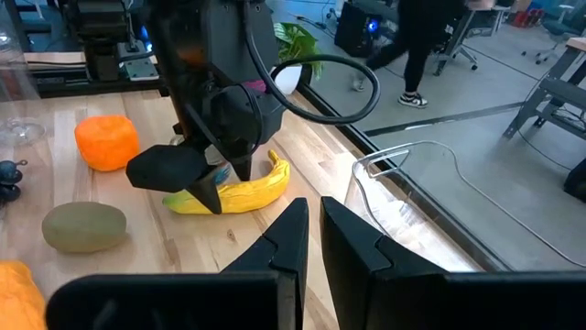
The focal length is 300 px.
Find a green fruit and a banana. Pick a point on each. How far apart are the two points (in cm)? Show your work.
Green fruit: pixel (84, 225), depth ≈ 28.6 cm
Banana: pixel (244, 196), depth ≈ 37.1 cm
Offset in the image plane ≈ 14.4 cm
Depth offset = 37.1 − 28.6 = 8.5 cm
Straight-line distance = √(offset in the image plane² + depth offset²) = √(14.4² + 8.5²) = 16.7 cm
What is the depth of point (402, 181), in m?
0.473
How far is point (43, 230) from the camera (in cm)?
28.1
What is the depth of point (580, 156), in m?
2.515
